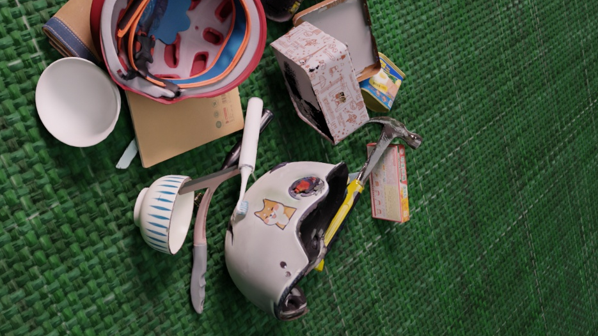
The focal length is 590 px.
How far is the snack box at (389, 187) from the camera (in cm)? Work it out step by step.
Opposite edges: (391, 144), (397, 222)
Real span ≈ 15.8 cm
Span in the image = √((397 − 391)² + (222 − 144)²) = 78 px
Distance = focal length × real span ÷ span in the image = 590 × 15.8 ÷ 78 = 119.5 cm
